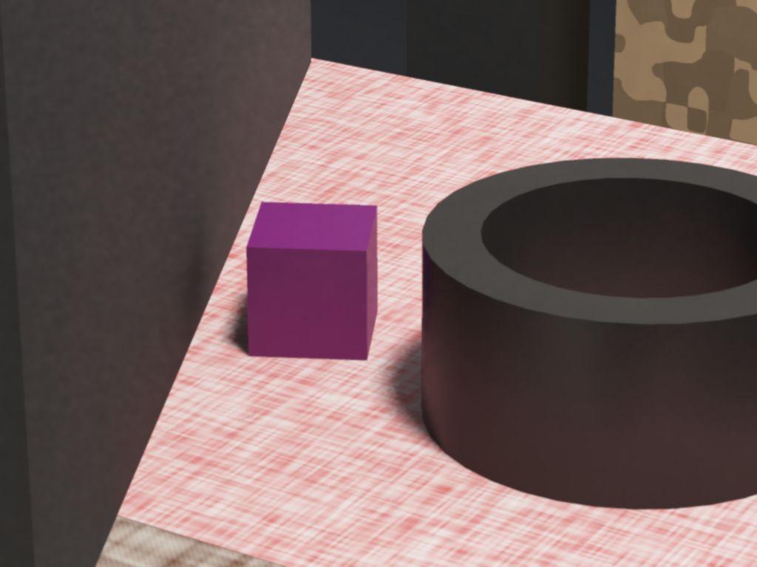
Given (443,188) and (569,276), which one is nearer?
(569,276)

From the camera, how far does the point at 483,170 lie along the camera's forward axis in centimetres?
83.8

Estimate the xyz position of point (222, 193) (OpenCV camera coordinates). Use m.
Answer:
(-0.044, -0.025, 0.764)

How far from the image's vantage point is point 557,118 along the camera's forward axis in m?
0.88

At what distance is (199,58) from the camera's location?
0.72 m

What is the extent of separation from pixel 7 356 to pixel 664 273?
22.9cm

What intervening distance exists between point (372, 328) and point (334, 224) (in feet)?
0.10

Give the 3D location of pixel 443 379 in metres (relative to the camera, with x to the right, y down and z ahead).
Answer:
(0.016, 0.023, 0.659)

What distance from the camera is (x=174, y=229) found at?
69.3 cm

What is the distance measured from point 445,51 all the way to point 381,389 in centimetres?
164.8

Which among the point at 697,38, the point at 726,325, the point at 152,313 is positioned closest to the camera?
the point at 726,325

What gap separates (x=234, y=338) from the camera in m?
0.73

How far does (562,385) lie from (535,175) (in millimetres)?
90

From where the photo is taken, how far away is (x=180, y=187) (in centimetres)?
69.8

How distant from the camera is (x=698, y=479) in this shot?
0.64 m

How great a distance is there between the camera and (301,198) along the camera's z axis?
0.82 m

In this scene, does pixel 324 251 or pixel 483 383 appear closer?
pixel 483 383

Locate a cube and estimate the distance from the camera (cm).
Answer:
[312,280], 70.6 cm
